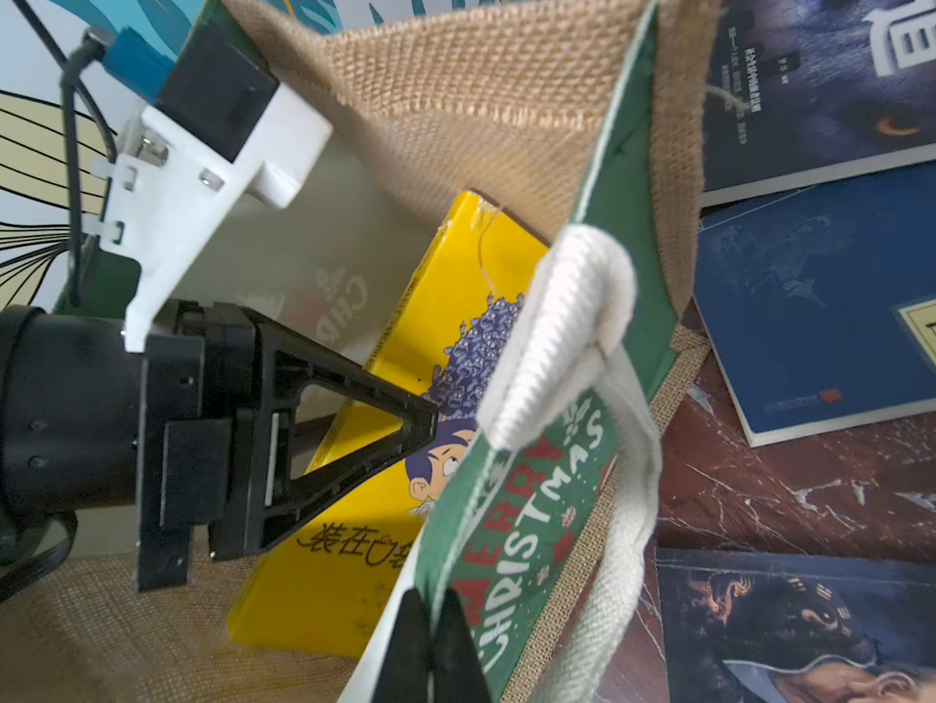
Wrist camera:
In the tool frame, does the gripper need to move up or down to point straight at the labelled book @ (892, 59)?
Up
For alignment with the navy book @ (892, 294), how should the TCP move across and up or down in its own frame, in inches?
8.9 inches to the right, 0.4 inches up
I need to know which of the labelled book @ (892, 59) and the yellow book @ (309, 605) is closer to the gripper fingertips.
The yellow book
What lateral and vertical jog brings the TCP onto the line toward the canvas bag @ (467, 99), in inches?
0.4 inches to the right, 3.5 inches up
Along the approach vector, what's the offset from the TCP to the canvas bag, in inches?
Roughly 2.8 inches
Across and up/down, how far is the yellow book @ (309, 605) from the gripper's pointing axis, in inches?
2.2 inches to the left, 4.0 inches down
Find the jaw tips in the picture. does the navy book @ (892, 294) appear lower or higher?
Higher
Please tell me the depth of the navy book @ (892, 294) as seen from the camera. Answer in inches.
Roughly 8.8 inches
